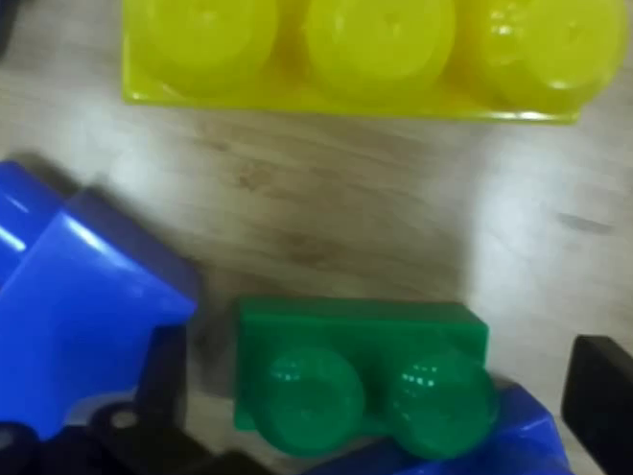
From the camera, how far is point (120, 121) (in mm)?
173

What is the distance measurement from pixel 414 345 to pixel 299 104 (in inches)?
2.54

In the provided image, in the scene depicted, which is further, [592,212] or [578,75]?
[592,212]

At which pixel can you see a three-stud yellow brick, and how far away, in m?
(380, 28), 0.122 m

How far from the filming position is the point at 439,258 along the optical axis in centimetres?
19.2

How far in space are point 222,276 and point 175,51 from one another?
0.080 meters

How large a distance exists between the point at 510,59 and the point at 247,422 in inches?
3.98

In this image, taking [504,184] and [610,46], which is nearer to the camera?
[610,46]

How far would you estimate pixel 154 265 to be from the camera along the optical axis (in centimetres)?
15.8

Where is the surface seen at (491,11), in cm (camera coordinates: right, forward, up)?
(3.1, 13.1, 4.0)

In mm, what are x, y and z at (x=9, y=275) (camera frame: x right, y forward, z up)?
(-68, 149, -8)

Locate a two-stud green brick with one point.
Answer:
(361, 335)

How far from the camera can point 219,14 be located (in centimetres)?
11.6

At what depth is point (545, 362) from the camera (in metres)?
0.203

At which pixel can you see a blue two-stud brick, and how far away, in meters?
[54, 324], 0.150 meters

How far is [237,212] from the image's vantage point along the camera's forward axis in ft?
0.598

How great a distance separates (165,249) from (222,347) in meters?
0.032

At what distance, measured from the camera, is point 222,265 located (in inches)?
7.26

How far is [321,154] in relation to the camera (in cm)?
18.2
